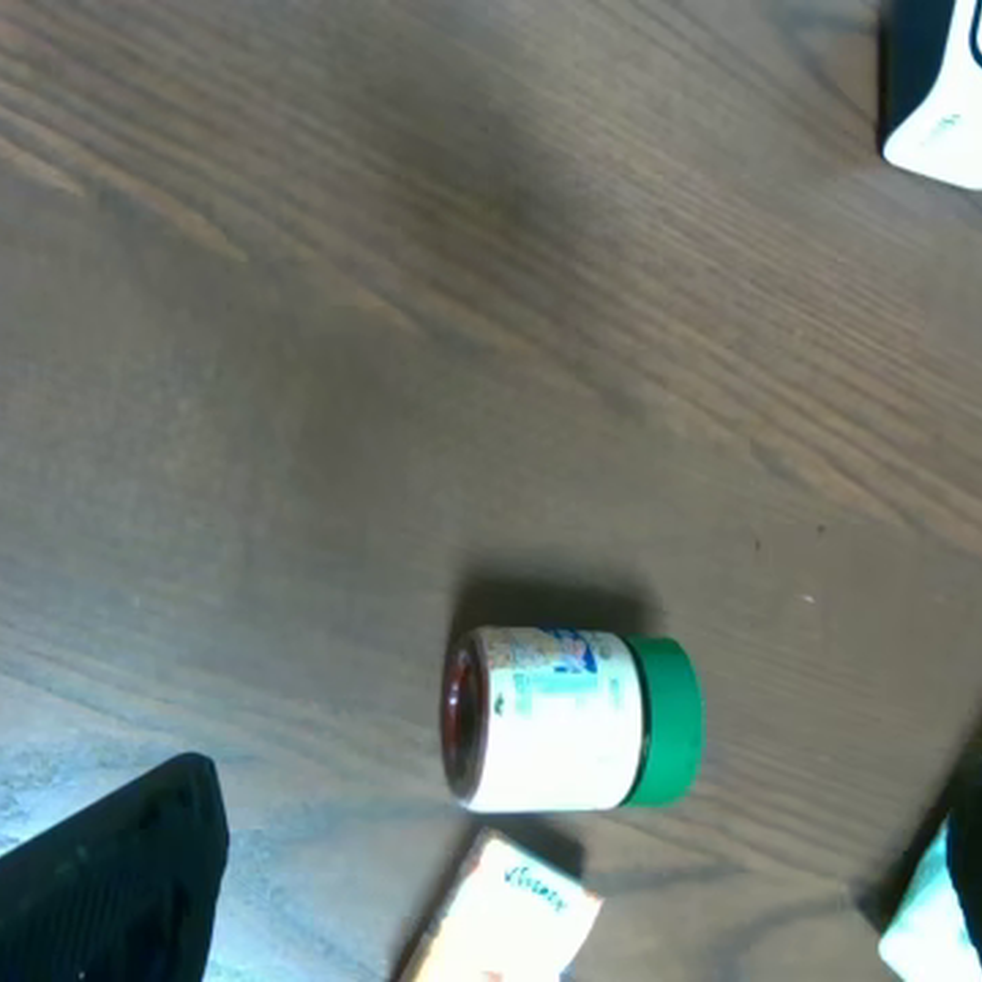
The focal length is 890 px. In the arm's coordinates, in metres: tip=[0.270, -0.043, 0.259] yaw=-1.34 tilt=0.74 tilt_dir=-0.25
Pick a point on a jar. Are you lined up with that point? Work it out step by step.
Jar: at (571, 705)
Spot straight below the gripper: (302, 693)
Offset right in the picture ≈ 0.083 m
Offset up in the picture ≈ -0.001 m
Picture right, in the arm's axes = (cos(yaw), sin(yaw)) = (cos(-1.34), sin(-1.34)) = (0.229, -0.973)
Picture up, in the arm's axes = (-sin(yaw), cos(yaw)) = (0.973, 0.229)
Move = offset right × picture right + offset up × picture up = 0.083 × (0.229, -0.973) + (-0.001) × (0.973, 0.229) = (0.018, -0.081) m
Goal = tip + move = (0.270, -0.043) + (0.018, -0.081) = (0.288, -0.124) m
Distance to move = √(0.018² + (-0.081)²) = 0.083 m
Lined up (within 0.02 m)? 0.083 ≥ 0.02, so no
